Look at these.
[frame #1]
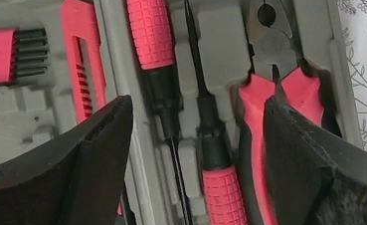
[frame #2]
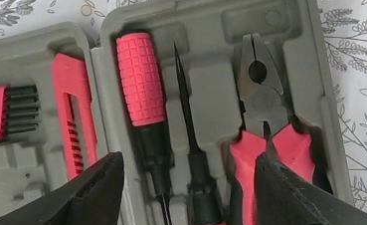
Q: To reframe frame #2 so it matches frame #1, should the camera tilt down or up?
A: down
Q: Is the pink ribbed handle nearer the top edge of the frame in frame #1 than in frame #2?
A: yes
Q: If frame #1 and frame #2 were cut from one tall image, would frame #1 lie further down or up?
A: down
